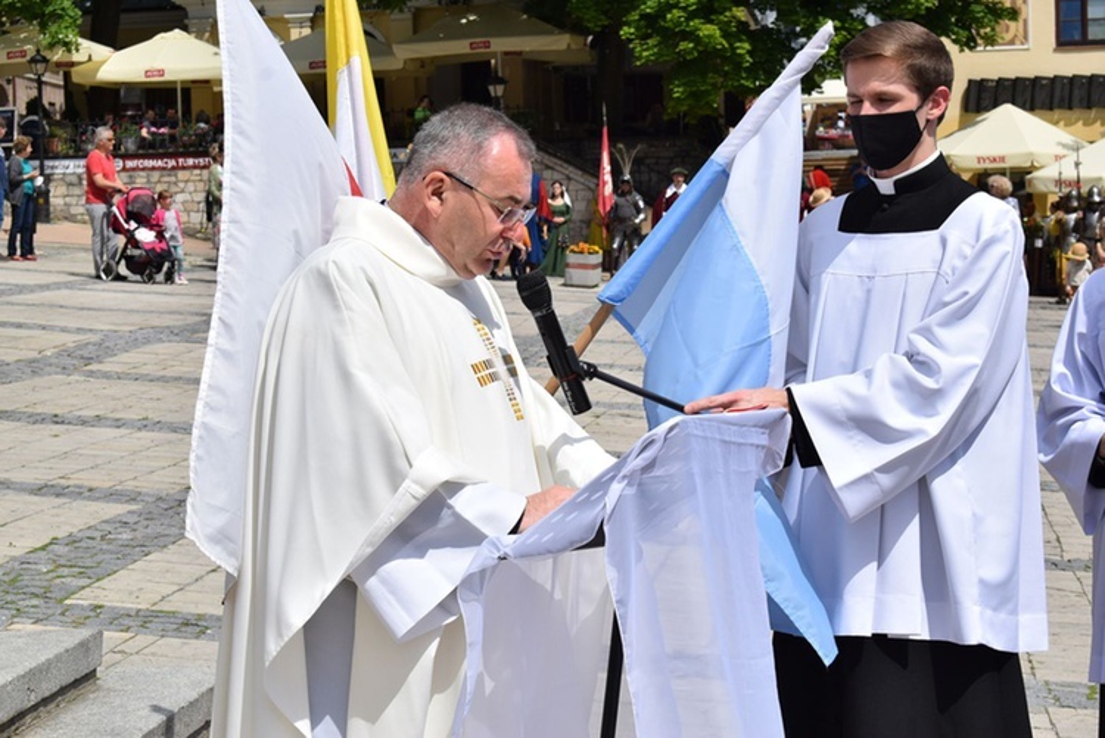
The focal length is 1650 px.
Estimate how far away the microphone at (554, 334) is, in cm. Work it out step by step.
Opposite edges: (527, 272), (584, 413)
True size parallel to the image plane: about 28.1 cm
Size in the image = sqrt((584 - 527)^2 + (413 - 272)^2) = 152 px
Depth = focal length * true size / size in the image = 1650 * 28.1 / 152 = 305.0 cm
